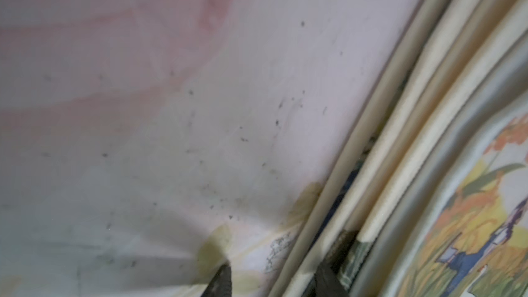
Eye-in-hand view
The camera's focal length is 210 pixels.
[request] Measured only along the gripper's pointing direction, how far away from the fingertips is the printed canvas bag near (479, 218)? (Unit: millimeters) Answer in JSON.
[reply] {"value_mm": 37}
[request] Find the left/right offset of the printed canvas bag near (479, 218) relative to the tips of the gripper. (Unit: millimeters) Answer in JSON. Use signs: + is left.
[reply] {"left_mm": -128}
